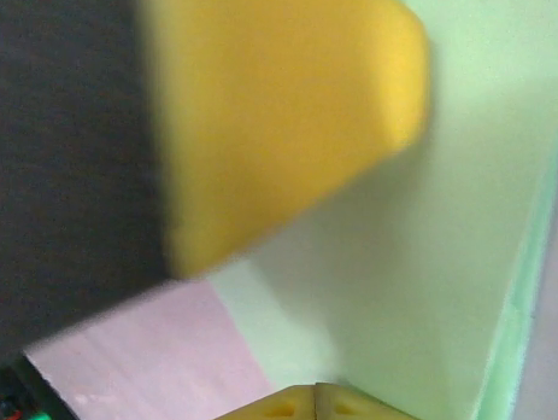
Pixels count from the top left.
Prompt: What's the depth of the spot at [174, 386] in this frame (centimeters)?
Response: 15.8 centimeters, roughly.

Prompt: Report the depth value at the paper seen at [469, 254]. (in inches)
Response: Estimated at 2.7 inches.

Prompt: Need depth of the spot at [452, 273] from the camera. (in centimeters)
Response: Depth: 7.1 centimeters.

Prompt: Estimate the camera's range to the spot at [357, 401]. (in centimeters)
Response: Roughly 7.9 centimeters from the viewpoint.

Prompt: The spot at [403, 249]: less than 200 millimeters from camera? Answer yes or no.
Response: Yes.

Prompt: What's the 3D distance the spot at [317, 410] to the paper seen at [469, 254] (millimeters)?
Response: Approximately 35 millimeters.

